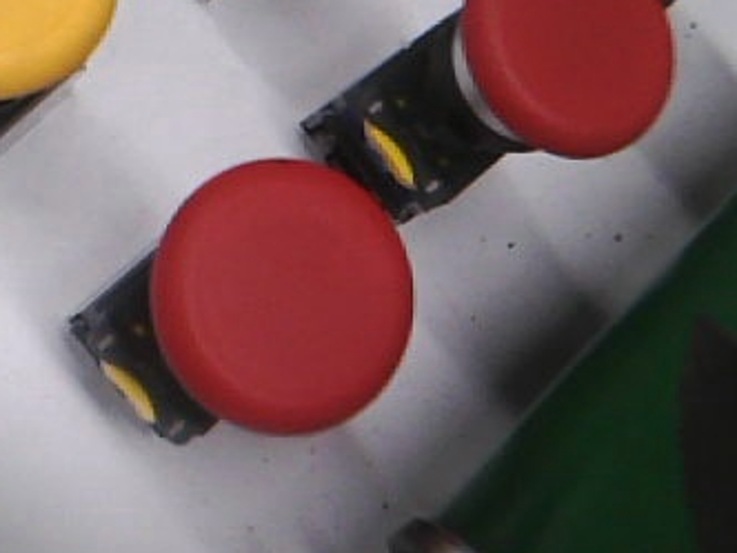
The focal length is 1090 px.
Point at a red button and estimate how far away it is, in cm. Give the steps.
Location: (280, 278)
Opposite edges: (281, 161), (281, 431)
Size in pixels = 431 - 161 = 270 px
Actual size ≈ 3.8 cm
Depth = focal length × actual size / size in pixels = 1090 × 3.8 / 270 = 15.3 cm
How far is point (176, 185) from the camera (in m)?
0.23
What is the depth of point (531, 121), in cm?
17.4
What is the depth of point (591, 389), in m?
0.18
